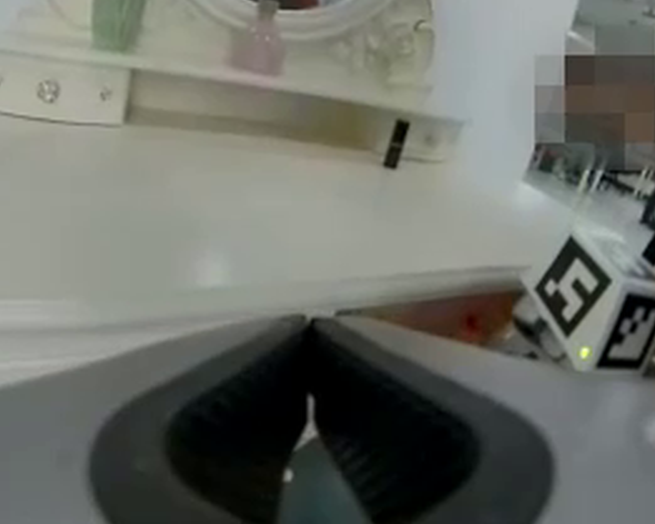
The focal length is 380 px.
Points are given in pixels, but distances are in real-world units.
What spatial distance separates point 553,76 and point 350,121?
663 mm

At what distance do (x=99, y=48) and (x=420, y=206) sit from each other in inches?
18.29

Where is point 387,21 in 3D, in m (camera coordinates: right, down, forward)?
(0.111, -0.400, 0.550)

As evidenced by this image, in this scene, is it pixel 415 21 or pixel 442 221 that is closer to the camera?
pixel 442 221

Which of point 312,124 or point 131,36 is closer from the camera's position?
point 131,36

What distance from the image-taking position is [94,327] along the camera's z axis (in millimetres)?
201

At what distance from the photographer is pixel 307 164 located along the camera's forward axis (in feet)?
1.662

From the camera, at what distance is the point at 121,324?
21.1 centimetres

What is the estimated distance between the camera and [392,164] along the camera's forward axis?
602mm

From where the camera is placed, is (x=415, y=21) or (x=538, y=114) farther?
(x=538, y=114)

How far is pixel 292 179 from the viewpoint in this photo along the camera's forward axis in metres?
0.448

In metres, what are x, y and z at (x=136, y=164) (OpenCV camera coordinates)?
(-0.198, -0.092, 0.356)

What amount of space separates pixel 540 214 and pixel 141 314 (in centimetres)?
61.3

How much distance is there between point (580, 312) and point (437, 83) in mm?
607

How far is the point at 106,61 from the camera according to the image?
0.365 m

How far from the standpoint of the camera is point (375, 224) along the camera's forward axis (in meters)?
0.398

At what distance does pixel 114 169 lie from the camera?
33.3 cm

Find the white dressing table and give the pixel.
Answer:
(141,241)
